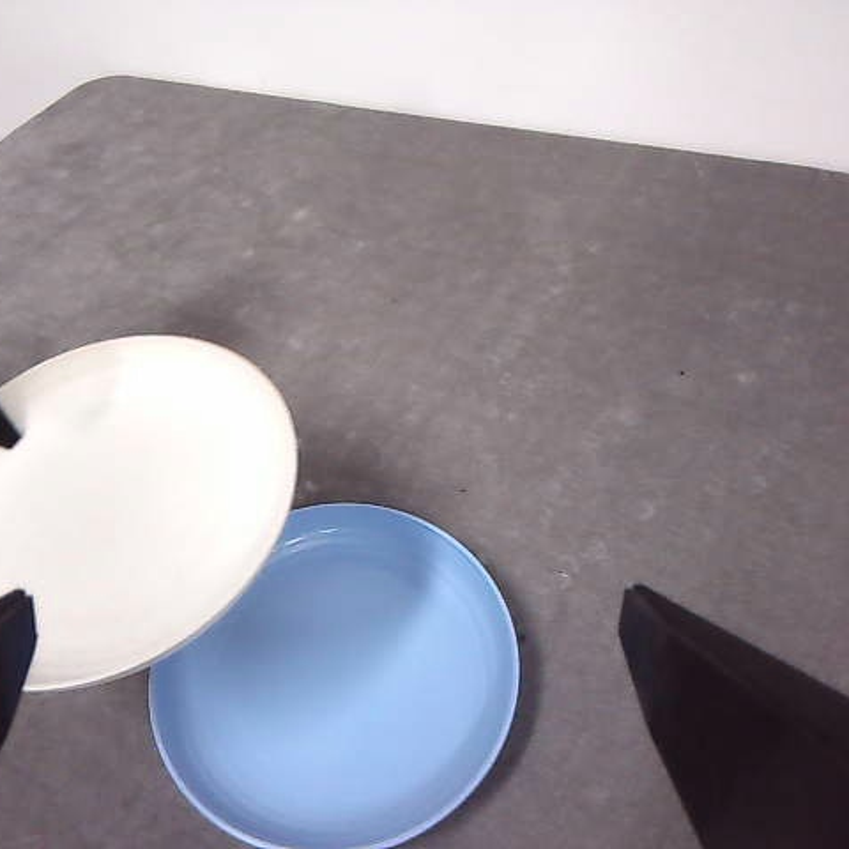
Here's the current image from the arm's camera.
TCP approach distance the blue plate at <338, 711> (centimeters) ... 23.7
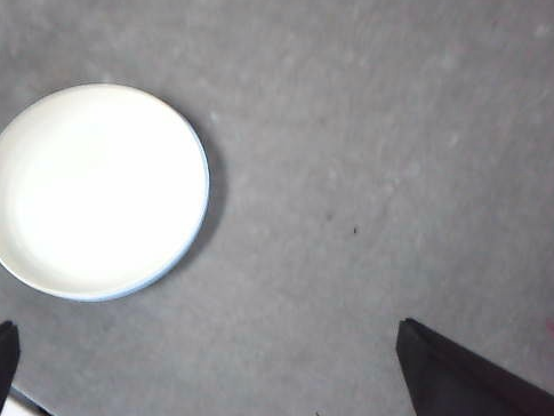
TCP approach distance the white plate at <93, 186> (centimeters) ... 34.8
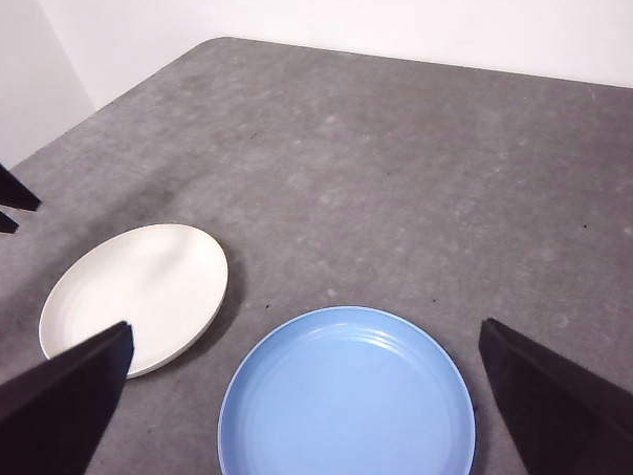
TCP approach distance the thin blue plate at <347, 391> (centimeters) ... 21.9
